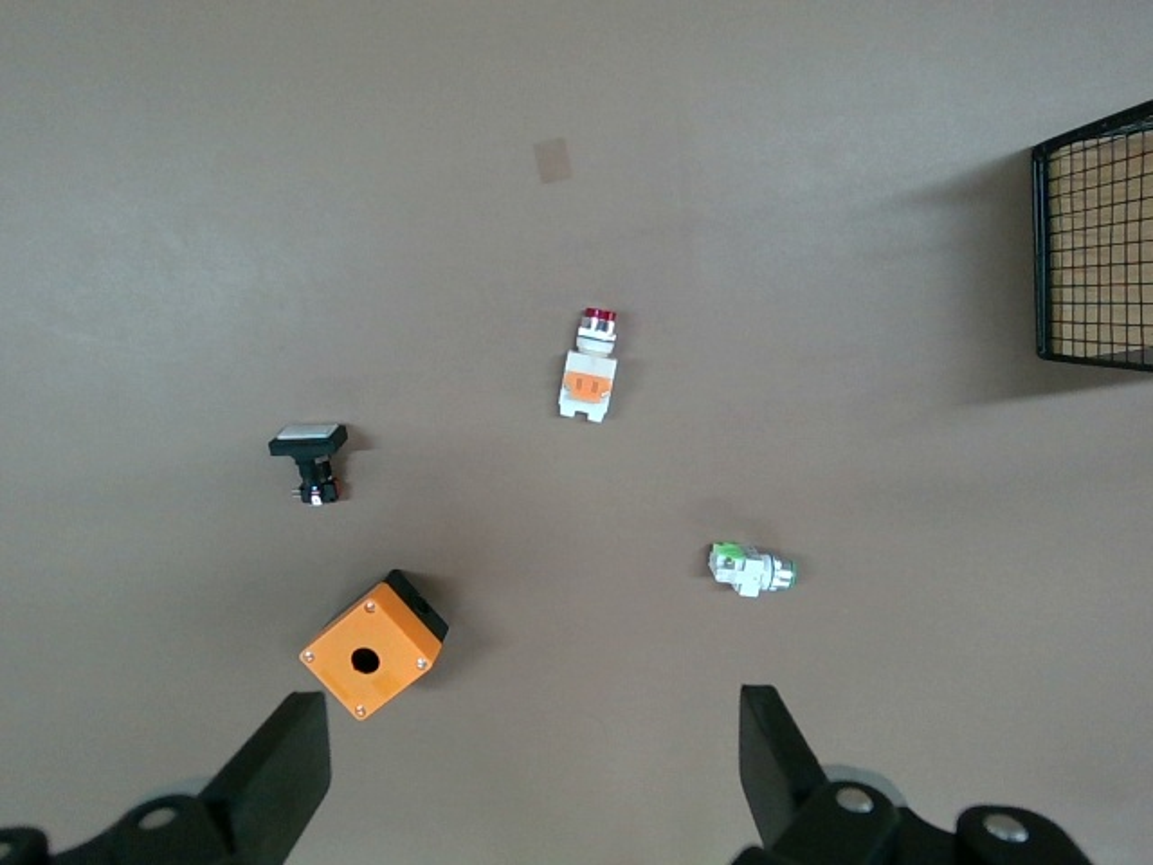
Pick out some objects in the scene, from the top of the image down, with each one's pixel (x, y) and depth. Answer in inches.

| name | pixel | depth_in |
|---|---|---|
| black wire basket | [1092, 184] | 19.7 |
| white and orange switch | [590, 370] | 20.4 |
| white and green connector | [750, 570] | 21.1 |
| black plastic part | [397, 581] | 22.3 |
| orange and black box | [390, 637] | 20.5 |

